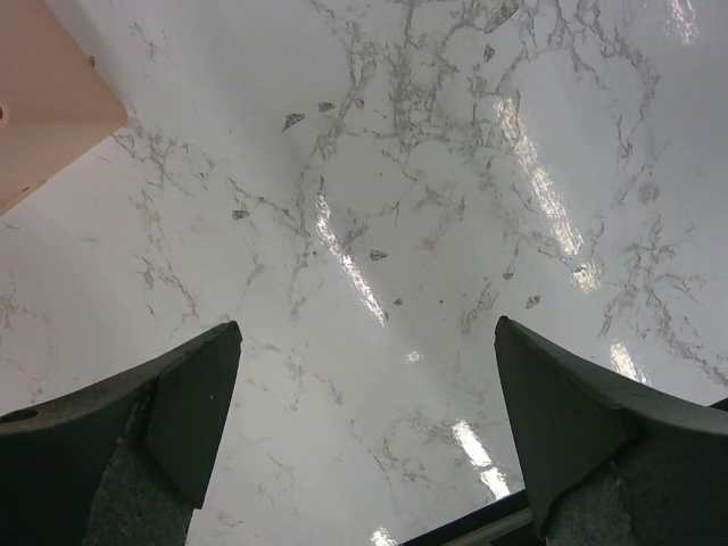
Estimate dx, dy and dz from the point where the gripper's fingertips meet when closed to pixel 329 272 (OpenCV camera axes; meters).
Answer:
(-0.024, -0.020, 0.128)

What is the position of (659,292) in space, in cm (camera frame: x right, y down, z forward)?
(18.6, 1.2, 28.5)

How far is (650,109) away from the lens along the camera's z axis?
9.81 inches

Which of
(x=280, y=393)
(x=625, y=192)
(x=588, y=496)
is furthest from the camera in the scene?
(x=280, y=393)

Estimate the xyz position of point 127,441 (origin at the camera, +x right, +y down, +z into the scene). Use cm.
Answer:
(-4.4, 3.0, 8.0)

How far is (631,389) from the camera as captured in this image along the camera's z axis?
0.09m

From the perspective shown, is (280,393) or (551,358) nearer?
(551,358)

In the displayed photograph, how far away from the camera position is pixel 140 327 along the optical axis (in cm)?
28.7

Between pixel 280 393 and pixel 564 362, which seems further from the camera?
pixel 280 393

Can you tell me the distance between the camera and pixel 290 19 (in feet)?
0.76

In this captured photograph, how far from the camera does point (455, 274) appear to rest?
279 mm

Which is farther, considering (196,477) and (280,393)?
(280,393)

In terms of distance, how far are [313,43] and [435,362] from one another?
0.675ft

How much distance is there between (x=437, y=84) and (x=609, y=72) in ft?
0.31

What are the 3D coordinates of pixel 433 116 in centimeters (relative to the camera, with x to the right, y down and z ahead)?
(3.6, -8.8, 24.9)

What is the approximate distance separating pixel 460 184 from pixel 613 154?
9.1cm

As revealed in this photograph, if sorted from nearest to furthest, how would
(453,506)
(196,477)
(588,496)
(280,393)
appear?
(588,496) → (196,477) → (280,393) → (453,506)

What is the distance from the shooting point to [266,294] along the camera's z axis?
281 millimetres

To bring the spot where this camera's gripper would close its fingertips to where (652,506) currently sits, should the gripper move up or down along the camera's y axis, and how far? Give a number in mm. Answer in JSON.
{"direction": "down", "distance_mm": 17}

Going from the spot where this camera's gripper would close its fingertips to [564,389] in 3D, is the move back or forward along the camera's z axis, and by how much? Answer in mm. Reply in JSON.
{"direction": "back", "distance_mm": 54}

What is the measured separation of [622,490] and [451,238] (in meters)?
0.21

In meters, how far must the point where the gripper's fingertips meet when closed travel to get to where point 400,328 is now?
0.14

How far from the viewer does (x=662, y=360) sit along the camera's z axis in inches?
11.87

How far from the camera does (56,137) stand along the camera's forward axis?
203 mm

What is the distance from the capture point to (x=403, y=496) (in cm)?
33.6

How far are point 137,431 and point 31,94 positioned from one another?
166 mm

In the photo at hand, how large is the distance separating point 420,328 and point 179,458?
8.05 inches
